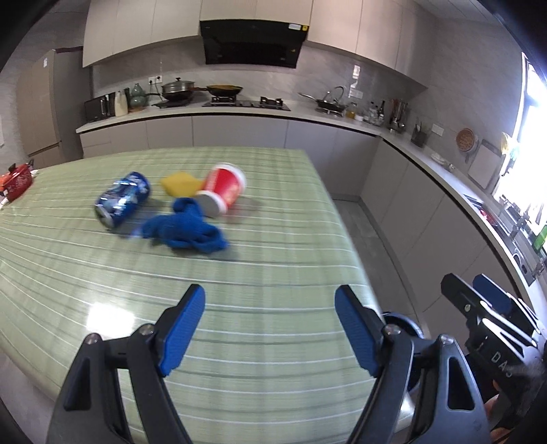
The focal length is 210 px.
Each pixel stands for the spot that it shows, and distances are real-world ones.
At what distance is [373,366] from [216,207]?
30.7 cm

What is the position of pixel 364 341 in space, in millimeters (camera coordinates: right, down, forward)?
(42, 46, 74)

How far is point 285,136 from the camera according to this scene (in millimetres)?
1580

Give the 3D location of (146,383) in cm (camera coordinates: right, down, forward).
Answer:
(-3.8, 4.7, 4.5)

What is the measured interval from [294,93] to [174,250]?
2093 millimetres

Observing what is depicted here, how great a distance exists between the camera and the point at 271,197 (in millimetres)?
411

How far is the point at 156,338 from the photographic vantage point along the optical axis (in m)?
0.067

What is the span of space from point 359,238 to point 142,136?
2085 millimetres

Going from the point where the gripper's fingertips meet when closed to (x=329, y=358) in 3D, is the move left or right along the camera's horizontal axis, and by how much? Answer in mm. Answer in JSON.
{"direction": "right", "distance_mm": 69}

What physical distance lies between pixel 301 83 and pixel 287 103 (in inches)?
11.91

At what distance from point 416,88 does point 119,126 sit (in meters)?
3.016

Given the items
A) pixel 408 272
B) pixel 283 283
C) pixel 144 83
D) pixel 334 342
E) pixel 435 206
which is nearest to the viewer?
pixel 334 342

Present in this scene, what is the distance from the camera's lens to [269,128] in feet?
5.009

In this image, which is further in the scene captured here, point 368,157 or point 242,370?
point 368,157

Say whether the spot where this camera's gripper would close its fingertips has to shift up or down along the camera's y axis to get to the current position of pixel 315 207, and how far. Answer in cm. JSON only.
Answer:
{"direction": "up", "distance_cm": 8.4}

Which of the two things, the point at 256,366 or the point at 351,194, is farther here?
the point at 351,194

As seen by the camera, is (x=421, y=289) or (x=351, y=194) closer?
(x=421, y=289)

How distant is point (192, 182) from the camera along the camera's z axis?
1.245 feet

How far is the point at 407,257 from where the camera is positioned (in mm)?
1288

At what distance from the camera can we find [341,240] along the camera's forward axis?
335mm

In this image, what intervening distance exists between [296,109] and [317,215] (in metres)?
1.590

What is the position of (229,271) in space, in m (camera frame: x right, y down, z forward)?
(-0.050, 0.051, 0.271)

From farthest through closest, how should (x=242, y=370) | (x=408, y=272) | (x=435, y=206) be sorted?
(x=408, y=272), (x=435, y=206), (x=242, y=370)

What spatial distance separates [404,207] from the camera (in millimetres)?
1319

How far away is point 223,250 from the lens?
296 millimetres

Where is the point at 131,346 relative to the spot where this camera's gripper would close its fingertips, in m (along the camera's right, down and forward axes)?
(-0.052, 0.009, -0.072)

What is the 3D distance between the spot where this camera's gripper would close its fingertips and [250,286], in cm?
13.3
